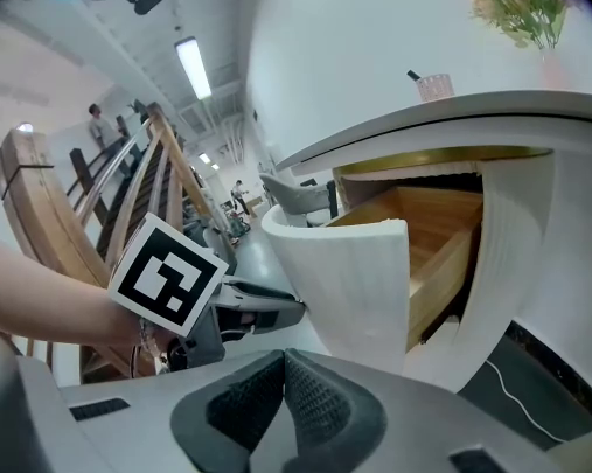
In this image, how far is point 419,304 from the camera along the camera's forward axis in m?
0.141

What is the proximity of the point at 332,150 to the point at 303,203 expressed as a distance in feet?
2.368

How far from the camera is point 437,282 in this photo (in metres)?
0.145

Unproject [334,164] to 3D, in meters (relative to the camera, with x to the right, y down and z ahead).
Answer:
(0.037, -0.069, 0.164)

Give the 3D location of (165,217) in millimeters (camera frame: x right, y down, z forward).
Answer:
(-1148, -195, 1344)

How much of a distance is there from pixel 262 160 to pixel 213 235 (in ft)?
7.944

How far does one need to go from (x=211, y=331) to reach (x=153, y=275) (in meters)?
0.063

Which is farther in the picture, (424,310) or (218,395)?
(424,310)

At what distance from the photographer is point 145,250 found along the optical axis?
91 mm

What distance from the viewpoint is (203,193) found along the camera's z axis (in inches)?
91.49

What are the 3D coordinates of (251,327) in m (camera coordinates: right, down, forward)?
(-0.044, 0.090, 0.158)

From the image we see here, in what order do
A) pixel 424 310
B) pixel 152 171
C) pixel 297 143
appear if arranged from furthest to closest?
1. pixel 297 143
2. pixel 152 171
3. pixel 424 310

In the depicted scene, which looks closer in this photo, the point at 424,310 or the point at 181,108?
the point at 424,310

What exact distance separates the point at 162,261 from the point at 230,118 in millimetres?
4421

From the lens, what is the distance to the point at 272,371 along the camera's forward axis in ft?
0.250

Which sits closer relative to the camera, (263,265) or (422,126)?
(422,126)

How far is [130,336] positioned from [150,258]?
0.095m

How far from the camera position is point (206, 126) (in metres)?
3.283

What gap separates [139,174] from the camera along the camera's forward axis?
3.026 feet

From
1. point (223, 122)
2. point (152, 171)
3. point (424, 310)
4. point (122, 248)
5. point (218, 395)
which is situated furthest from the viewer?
point (223, 122)

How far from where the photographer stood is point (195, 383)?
1.99 inches

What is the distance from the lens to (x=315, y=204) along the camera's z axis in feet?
2.814

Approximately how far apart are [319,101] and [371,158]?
1281mm
